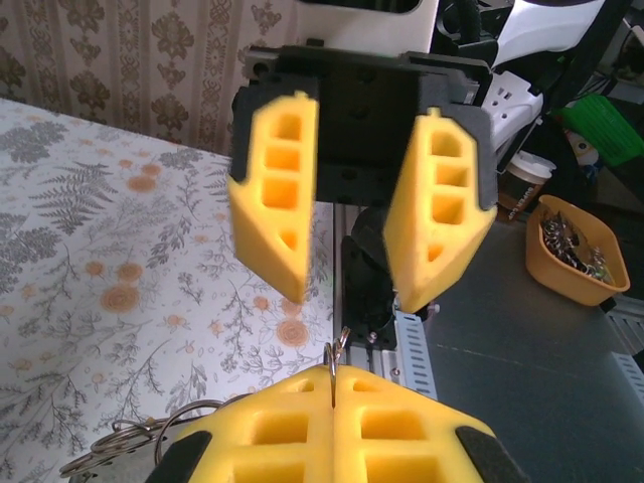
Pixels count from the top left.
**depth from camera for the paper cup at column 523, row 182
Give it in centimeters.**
Close to 76 cm.

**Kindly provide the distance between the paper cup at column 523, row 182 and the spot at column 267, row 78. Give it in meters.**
I get 0.75 m.

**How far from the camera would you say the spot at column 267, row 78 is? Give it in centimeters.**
Maybe 14 cm.

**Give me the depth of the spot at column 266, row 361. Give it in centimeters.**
44 cm.

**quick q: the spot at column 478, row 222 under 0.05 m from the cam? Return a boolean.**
false

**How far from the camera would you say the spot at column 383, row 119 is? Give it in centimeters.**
The camera is 16 cm from the spot at column 383, row 119.

